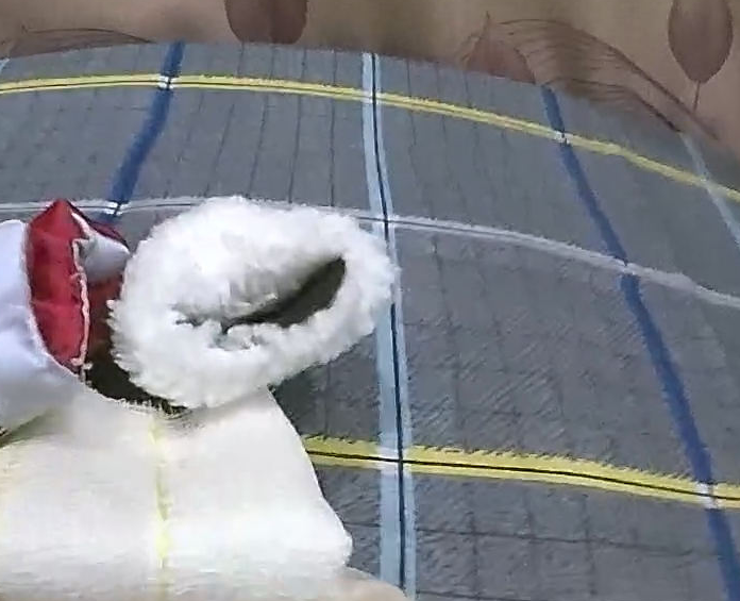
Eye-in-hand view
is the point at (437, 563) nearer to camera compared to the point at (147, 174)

yes

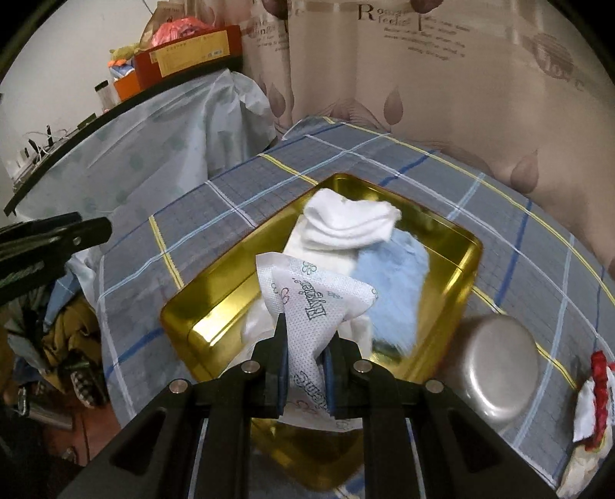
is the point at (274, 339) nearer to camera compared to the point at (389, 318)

yes

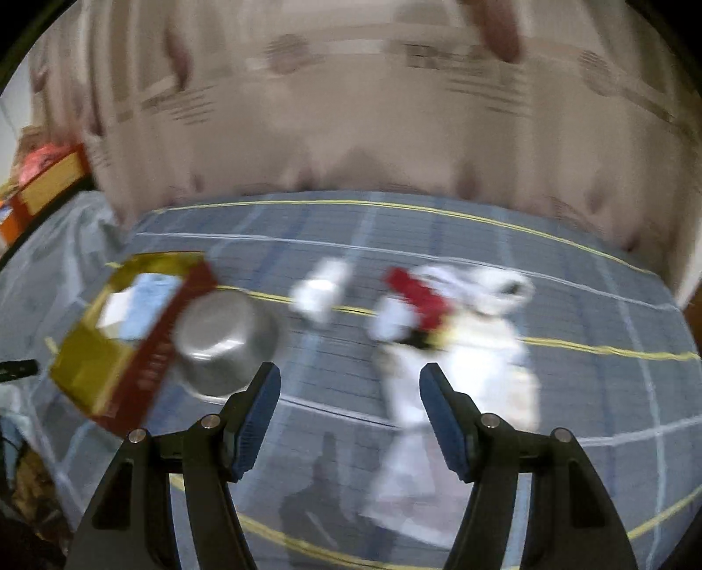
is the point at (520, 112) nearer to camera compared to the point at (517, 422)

no

